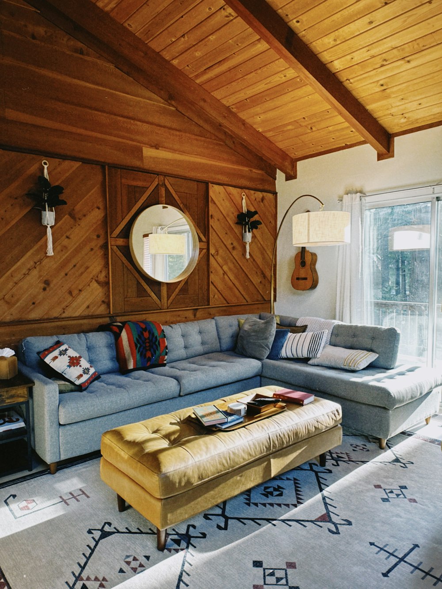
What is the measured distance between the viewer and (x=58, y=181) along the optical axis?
379 cm

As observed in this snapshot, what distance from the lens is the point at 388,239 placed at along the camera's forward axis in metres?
4.67

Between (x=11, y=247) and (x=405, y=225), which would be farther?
(x=405, y=225)

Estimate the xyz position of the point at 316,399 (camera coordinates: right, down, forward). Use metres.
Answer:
(0.69, 0.76, 3.06)

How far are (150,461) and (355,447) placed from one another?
186 centimetres

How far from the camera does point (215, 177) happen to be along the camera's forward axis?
5.00 meters

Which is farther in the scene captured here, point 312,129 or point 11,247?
point 312,129

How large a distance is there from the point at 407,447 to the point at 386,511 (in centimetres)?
97

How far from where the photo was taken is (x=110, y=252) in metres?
4.14

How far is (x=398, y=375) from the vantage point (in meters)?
3.59

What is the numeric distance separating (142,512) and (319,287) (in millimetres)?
3766

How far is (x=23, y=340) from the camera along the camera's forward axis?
11.2ft

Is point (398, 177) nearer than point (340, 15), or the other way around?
point (340, 15)

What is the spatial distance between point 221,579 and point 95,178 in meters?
3.40

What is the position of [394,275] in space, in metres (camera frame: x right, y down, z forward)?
(1.89, -0.20, 4.63)

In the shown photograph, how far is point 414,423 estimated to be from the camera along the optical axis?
348 cm

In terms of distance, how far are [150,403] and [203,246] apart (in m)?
2.18

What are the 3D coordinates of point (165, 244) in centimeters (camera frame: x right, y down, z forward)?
(-59, -54, 457)

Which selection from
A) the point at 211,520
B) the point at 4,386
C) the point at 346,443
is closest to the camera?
the point at 211,520

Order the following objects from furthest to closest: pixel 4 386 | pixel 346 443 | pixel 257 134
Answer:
pixel 257 134
pixel 346 443
pixel 4 386

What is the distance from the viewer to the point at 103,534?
2211mm

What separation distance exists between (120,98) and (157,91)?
1.45ft

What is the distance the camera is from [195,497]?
2.15 m
